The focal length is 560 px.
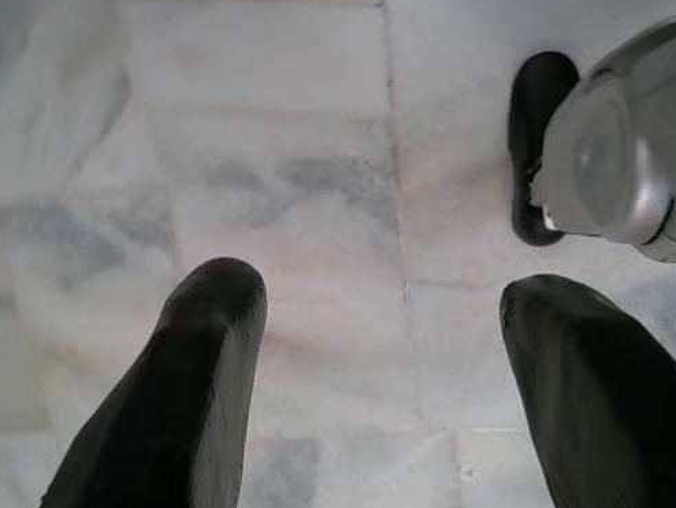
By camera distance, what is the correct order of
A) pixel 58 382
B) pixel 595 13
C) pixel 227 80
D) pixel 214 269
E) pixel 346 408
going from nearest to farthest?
pixel 214 269
pixel 595 13
pixel 227 80
pixel 346 408
pixel 58 382

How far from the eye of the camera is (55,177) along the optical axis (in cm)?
70.3

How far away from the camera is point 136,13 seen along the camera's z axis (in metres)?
0.622

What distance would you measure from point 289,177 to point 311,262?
100 millimetres

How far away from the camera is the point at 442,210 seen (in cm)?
60.3

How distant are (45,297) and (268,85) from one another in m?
0.427

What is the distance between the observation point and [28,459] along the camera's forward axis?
2.750 feet

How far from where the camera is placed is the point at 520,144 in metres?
0.553

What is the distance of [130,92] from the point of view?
25.55 inches

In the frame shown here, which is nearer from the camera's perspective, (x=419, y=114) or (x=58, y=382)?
(x=419, y=114)

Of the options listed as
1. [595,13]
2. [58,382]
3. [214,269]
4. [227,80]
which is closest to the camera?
[214,269]

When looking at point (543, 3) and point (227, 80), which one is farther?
point (227, 80)

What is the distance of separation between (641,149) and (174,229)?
0.548m

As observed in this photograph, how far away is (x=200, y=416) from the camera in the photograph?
0.199ft

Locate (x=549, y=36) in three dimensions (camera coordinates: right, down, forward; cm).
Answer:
(20.5, -21.1, 54.2)

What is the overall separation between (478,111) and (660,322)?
30.3 centimetres

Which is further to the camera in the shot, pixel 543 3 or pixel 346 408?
pixel 346 408

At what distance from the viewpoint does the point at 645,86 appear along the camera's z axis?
0.241 meters

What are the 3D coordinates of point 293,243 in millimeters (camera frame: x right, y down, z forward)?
(-50, -12, 648)

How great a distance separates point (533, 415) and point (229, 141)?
0.584m

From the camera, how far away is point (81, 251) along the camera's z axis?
28.43 inches

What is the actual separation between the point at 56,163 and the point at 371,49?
411 millimetres

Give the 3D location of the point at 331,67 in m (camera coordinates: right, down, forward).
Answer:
(-0.006, -0.195, 0.591)
